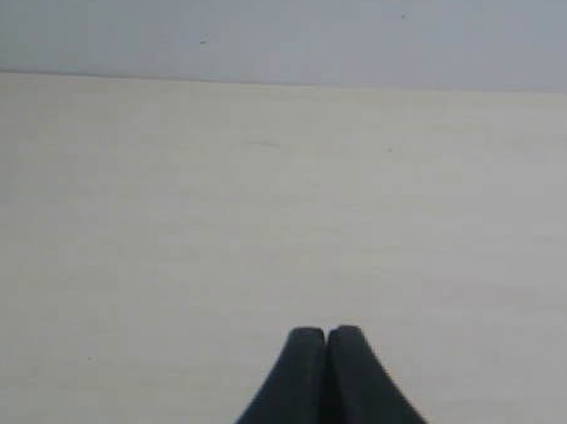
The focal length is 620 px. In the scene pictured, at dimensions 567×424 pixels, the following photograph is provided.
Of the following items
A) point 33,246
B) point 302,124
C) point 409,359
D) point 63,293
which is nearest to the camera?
point 409,359

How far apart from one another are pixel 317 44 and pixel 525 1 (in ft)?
0.703

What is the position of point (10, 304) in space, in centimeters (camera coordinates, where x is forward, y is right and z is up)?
(39.5, -16.6, -5.7)

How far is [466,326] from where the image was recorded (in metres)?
0.377

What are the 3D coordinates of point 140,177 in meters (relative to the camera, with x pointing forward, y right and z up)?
(0.519, -0.117, 0.029)

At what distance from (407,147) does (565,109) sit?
0.657 feet

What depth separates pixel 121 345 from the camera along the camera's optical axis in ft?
1.203

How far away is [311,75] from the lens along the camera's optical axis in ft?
2.217

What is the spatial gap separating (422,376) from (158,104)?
40.8 centimetres

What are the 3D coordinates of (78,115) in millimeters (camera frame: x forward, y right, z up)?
(613, -196, 93)

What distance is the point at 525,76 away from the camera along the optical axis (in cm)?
65.8

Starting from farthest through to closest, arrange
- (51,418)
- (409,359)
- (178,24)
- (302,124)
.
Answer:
1. (178,24)
2. (302,124)
3. (409,359)
4. (51,418)

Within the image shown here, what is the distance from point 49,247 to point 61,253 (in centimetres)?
1.0

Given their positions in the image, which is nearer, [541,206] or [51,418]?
[51,418]

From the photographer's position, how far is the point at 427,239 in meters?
0.449

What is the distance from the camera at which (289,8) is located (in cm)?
63.7

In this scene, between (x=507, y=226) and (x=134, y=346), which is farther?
(x=507, y=226)

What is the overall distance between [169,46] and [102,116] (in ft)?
0.383

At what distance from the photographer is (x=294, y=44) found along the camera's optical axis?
658 mm

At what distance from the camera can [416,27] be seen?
63.7 centimetres

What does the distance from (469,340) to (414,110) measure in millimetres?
320

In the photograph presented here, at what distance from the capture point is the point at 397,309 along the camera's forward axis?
1.276 feet

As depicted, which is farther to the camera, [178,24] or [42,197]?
[178,24]
